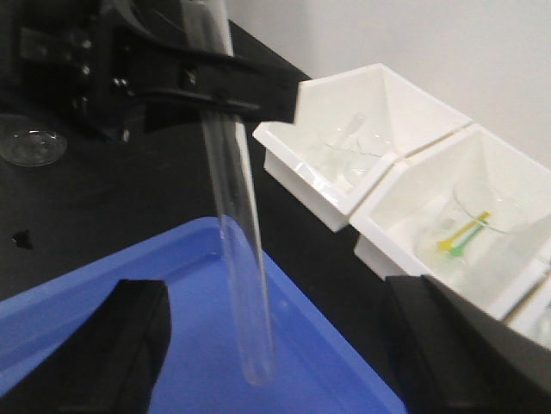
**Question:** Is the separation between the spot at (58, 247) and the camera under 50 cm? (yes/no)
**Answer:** Yes.

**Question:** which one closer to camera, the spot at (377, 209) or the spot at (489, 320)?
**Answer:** The spot at (489, 320).

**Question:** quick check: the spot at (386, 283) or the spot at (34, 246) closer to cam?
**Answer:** The spot at (386, 283).

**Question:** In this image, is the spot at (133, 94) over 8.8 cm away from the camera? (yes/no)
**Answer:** Yes.

